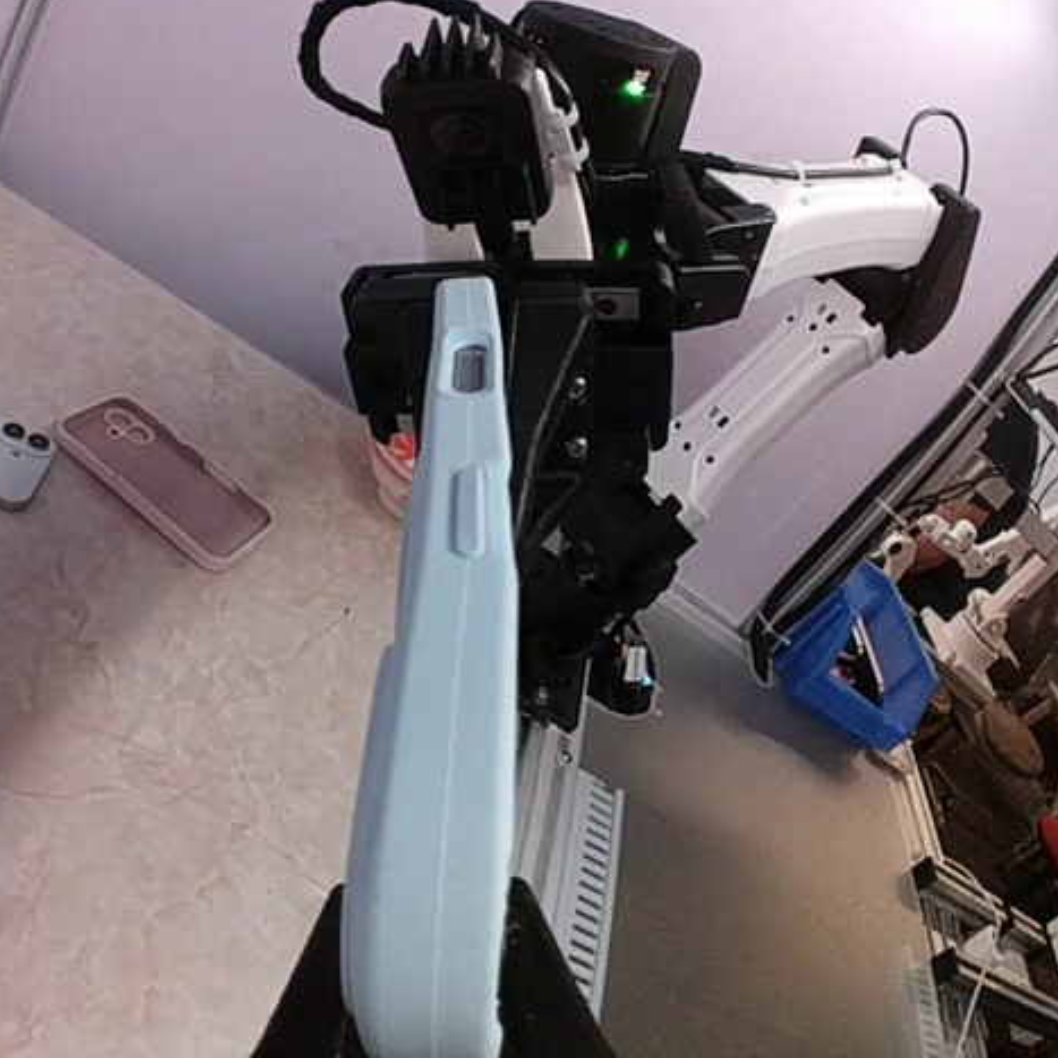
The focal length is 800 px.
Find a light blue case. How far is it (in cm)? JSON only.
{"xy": [447, 721], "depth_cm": 6.7}
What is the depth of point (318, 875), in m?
0.357
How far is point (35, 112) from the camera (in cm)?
74.3
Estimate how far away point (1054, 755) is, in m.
2.669
